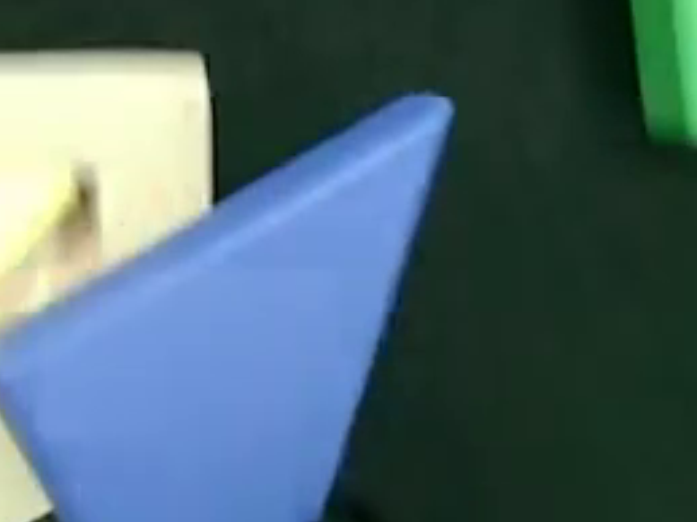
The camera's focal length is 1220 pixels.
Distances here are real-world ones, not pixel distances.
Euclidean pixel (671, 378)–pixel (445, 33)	54 mm.
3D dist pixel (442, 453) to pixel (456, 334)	15 mm.
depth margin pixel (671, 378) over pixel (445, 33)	21 mm.
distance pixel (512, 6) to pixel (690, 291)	43 mm.
